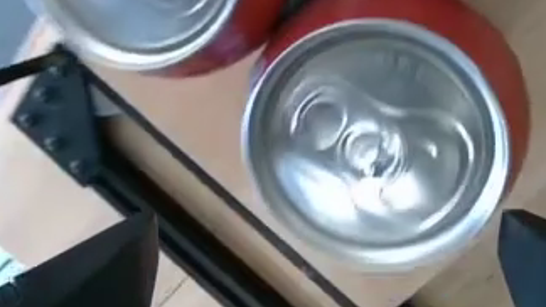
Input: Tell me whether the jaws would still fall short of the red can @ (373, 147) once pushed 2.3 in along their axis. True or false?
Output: false
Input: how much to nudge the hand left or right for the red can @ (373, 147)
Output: My estimate is 0.014 m right.
